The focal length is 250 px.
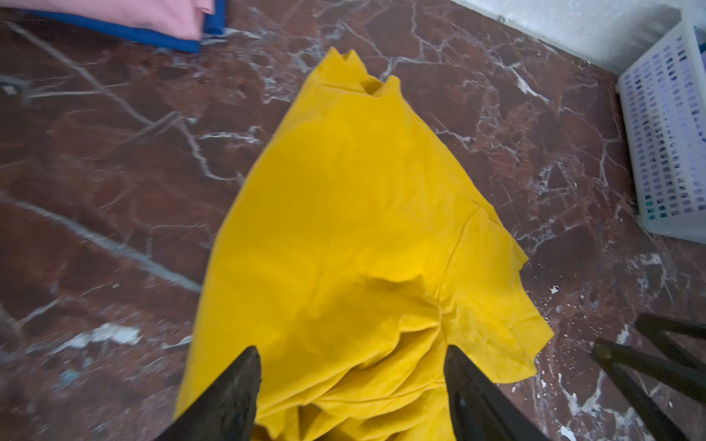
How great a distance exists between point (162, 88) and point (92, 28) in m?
0.072

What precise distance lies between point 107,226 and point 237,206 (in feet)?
0.361

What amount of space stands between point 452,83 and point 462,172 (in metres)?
0.131

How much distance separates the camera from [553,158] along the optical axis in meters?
0.380

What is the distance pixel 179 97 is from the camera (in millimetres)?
247

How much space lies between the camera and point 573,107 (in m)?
0.417

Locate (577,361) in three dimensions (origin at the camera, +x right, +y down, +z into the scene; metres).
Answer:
(0.295, 0.173, 0.322)

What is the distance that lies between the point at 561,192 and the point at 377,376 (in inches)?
14.95

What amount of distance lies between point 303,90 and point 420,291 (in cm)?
23.3

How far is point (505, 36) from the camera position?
1.318ft

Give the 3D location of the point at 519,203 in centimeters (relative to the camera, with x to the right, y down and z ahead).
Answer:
(23.4, -2.1, 34.4)

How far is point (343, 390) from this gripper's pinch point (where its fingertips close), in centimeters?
11.5

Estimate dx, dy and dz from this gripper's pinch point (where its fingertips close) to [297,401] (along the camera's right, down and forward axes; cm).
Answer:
(-3.8, 7.0, 8.2)

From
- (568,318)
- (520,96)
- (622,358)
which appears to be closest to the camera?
(622,358)

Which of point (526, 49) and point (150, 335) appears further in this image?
point (526, 49)

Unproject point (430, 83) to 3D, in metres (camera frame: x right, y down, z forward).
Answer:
(0.109, -0.175, 0.340)

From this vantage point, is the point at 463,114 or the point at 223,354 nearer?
the point at 223,354

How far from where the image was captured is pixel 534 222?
346mm

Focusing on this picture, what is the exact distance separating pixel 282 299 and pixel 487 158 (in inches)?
12.42

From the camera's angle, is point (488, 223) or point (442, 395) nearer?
point (442, 395)

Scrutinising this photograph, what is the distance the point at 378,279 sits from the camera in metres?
0.248

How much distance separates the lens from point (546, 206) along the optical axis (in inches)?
14.09

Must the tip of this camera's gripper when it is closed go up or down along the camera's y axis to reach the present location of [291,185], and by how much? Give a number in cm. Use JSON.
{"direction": "up", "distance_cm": 8.2}

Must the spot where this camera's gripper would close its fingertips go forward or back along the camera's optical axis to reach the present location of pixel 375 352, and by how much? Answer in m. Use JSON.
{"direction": "forward", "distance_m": 0.096}

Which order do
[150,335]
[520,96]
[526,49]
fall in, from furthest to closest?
[526,49]
[520,96]
[150,335]

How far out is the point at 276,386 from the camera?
0.176 m

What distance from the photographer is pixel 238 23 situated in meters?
0.279
